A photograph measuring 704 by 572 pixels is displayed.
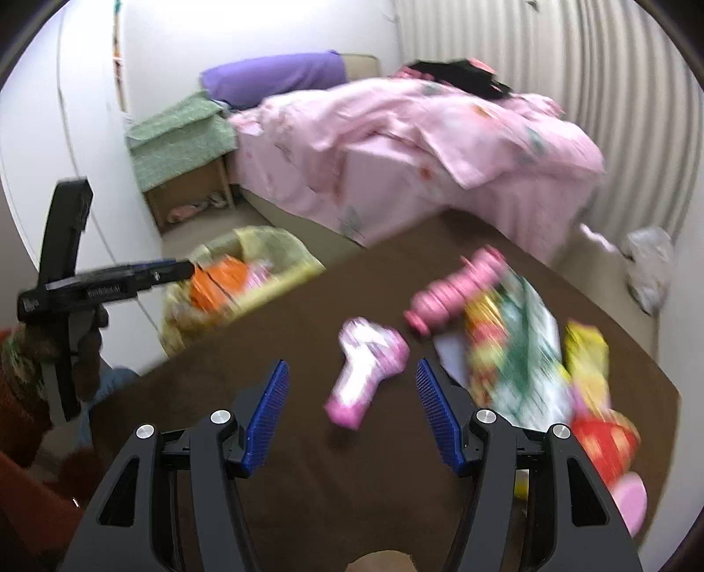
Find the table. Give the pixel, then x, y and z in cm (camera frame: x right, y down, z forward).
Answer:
[286, 440], at (-5.0, 11.0, 18.4)

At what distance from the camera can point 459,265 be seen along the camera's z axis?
318mm

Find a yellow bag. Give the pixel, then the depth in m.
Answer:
[282, 247], 0.405 m

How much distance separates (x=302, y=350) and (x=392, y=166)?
0.41m

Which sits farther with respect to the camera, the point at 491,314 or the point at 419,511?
the point at 491,314

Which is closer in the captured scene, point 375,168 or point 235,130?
point 375,168

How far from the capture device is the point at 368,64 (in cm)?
180.8

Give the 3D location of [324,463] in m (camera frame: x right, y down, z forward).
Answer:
(-0.020, 0.123, 0.173)

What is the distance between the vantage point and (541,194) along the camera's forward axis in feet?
1.24

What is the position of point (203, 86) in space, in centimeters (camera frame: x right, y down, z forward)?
(-107.8, -151.5, 129.7)

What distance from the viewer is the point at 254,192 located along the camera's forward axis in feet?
4.55

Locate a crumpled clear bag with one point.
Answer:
(651, 269)

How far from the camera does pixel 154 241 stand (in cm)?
125.0

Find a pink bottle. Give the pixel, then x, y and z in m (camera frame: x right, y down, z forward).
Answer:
[458, 291], at (0.107, -0.006, 0.260)

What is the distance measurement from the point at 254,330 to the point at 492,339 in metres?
0.21

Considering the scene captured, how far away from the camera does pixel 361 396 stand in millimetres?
194

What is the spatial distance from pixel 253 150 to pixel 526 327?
54.26 inches

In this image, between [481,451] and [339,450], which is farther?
[339,450]

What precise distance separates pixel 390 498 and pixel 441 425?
0.403 feet

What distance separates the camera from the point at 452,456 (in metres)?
0.07

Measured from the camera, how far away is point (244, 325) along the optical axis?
0.26 meters
